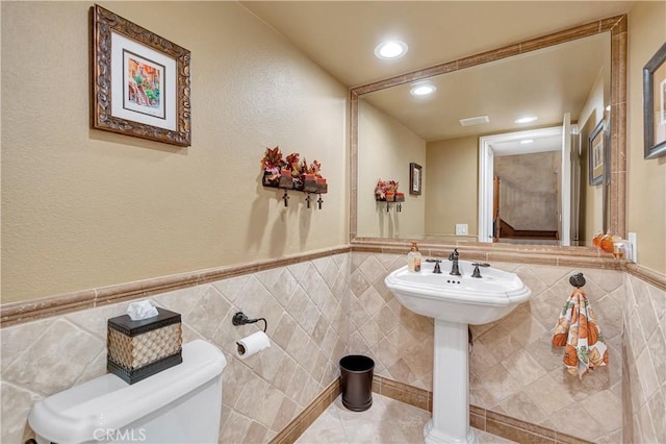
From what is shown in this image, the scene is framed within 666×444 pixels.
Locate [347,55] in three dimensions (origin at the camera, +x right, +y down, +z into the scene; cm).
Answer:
(9, -101, 183)

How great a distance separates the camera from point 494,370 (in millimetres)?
1778

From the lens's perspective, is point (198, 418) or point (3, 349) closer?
point (3, 349)

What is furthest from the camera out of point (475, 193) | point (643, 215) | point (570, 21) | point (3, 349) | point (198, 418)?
point (475, 193)

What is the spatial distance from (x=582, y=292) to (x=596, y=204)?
0.48 meters

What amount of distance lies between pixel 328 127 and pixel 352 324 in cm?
141

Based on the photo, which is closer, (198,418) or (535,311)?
(198,418)

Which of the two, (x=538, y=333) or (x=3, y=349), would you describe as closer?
(x=3, y=349)

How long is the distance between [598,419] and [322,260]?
166 cm

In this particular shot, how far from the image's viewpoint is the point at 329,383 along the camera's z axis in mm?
2006

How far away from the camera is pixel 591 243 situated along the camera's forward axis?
5.15 ft

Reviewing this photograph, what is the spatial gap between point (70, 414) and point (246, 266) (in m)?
0.76

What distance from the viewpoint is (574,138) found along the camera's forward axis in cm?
172

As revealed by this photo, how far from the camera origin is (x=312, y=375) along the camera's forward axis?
1.85 meters

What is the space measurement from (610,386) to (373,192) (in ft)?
5.57

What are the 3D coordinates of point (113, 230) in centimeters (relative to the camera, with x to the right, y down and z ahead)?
(-71, 3, 98)

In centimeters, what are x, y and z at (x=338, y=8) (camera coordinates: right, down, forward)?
(3, -101, 143)

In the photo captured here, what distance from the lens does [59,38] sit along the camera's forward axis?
2.82ft

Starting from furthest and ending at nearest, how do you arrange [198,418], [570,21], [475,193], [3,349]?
[475,193] > [570,21] > [198,418] > [3,349]

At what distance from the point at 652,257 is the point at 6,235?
212 centimetres

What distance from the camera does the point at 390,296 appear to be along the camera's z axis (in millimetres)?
2084

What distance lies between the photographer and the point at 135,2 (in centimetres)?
103

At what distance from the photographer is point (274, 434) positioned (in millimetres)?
1563
